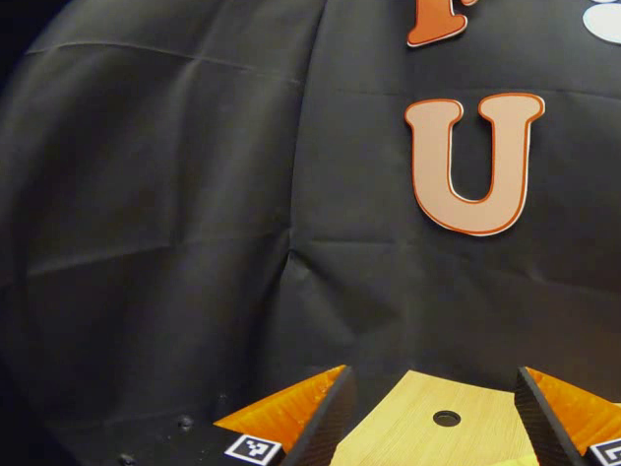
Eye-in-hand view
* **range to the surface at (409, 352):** 73.6 centimeters
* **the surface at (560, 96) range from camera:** 37.8 centimeters
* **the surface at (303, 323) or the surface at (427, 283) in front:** the surface at (427, 283)
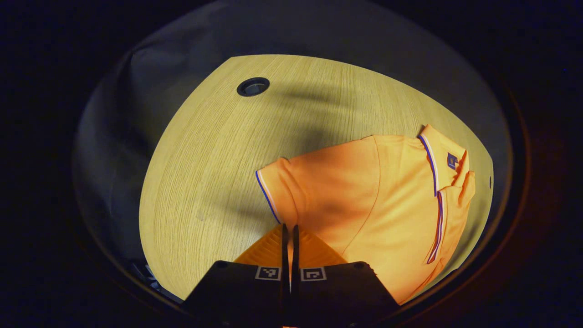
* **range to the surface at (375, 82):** 20.3 centimeters
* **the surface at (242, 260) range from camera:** 7.5 centimeters
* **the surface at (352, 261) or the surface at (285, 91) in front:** the surface at (352, 261)
